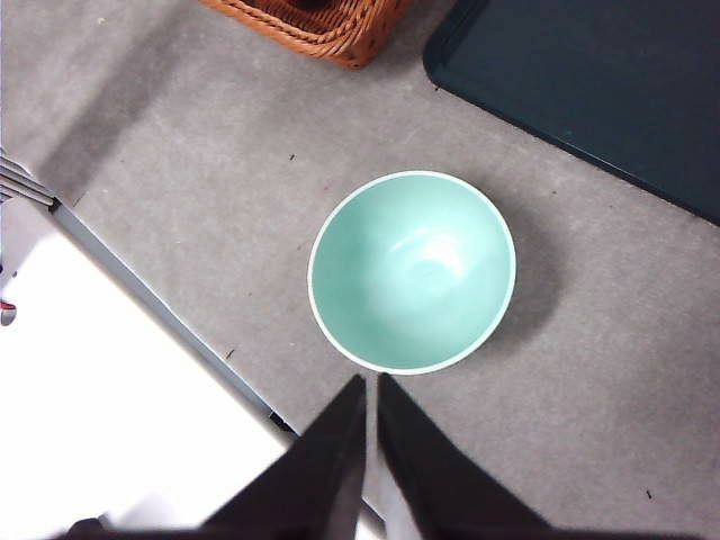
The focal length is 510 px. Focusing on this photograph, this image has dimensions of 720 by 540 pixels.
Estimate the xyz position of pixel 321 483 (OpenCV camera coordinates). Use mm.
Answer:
(-7, 32, 76)

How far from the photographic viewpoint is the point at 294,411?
1.120 feet

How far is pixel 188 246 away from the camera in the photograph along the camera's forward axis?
1.336 feet

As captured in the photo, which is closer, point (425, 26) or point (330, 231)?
point (330, 231)

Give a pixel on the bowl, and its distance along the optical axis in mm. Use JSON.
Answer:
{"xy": [413, 271], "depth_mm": 328}

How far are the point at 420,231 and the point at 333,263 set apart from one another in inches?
2.44

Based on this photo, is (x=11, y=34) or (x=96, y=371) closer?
(x=96, y=371)

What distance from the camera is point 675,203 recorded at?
30.0 cm

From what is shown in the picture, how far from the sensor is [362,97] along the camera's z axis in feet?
1.293

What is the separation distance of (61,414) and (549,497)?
361 mm

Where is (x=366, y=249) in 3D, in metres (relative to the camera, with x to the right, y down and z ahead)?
(-0.002, -0.012, 0.320)

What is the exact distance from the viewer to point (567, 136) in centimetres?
33.0

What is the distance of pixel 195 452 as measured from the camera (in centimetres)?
35.5

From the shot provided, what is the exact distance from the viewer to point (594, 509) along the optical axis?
27.3cm

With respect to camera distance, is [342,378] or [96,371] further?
[96,371]

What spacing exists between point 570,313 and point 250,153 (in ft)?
0.891

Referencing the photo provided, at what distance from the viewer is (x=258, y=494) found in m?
0.074

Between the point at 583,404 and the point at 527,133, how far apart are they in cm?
17.8
